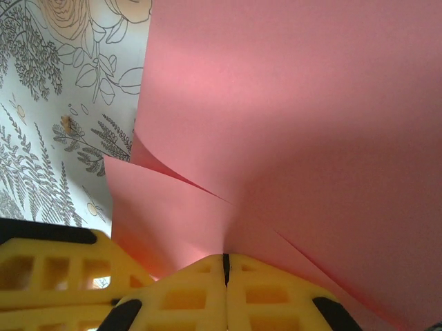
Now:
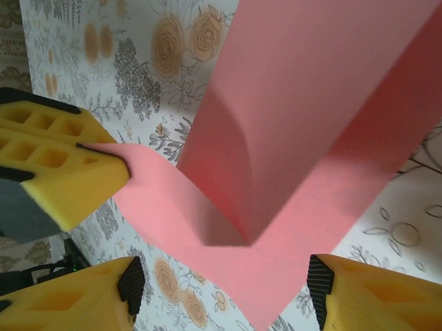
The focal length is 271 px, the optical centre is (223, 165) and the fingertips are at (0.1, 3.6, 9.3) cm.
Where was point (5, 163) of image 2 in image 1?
out of view
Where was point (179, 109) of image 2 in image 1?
[96, 99]
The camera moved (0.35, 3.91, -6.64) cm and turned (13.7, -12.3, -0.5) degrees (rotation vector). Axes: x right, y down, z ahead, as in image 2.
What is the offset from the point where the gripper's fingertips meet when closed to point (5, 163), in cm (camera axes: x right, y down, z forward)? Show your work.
Match in image 1: out of view, so can't triangulate
Estimated depth: about 10.5 cm
Right of the camera: about -8.6 cm
Down from the camera: about -0.1 cm
Offset = (right, down, depth) - fingertips = (-8.6, -0.1, 10.5) - (0.1, 3.6, 9.3) = (-8.7, -3.7, 1.2) cm
If I closed now, would that point be between the fingertips? no
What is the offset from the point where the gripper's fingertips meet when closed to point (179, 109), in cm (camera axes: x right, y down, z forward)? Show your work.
Match in image 1: (96, 99)
Lens distortion: small
With the camera's turn undone = (96, 99) rotated by (-13.7, 12.3, 0.5) degrees = (164, 167)
Shift in y = 167 - 109 = 58 px
Pixels from centre = 167 - 165 = 2 px
Depth = (focal length * move down - pixels from centre * move ahead) / shift = (271 * 3.91 - 2 * (-6.64)) / 58 = (1059.61 - (-13.28)) / 58 = 1072.89 / 58 = 18.5 cm
Right of the camera = (x - centre x) * depth / focal length = (179 - 223) * 18.5 / 271 = -3.0 cm
Down from the camera = (y - centre y) * depth / focal length = (109 - 165) * 18.5 / 271 = -3.8 cm
Offset = (right, down, depth) - fingertips = (-3.0, -3.8, 18.5) - (0.1, 3.6, 9.3) = (-3.1, -7.4, 9.2) cm
If I closed now, would that point be between the fingertips? no
